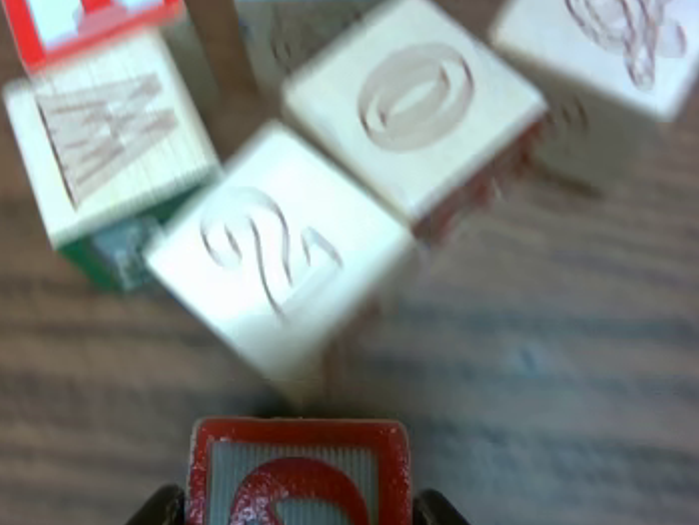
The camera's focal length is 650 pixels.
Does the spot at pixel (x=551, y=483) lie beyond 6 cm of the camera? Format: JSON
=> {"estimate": true}
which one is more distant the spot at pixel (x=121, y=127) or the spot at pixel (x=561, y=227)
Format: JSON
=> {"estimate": "spot at pixel (x=561, y=227)"}
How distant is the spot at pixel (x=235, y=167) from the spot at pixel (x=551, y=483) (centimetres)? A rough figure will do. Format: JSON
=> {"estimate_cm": 8}
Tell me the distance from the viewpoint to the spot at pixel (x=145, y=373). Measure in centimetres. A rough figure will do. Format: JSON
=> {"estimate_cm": 12}
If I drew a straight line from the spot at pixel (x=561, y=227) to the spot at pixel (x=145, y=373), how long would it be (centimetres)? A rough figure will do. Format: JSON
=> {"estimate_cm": 8}
